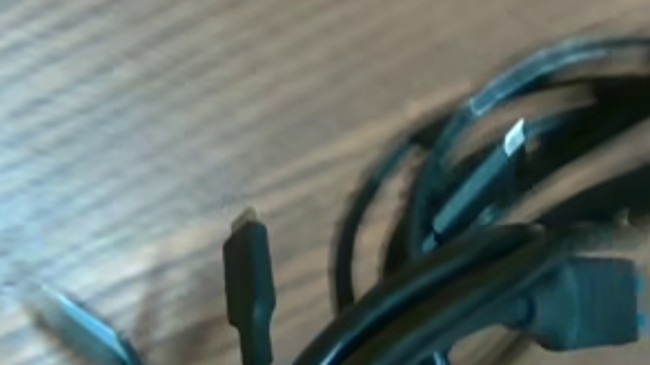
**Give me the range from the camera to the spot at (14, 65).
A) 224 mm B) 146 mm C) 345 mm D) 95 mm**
A

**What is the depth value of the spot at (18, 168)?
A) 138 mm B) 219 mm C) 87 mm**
B

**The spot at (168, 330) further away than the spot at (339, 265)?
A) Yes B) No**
B

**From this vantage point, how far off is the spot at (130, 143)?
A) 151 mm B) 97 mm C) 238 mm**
C

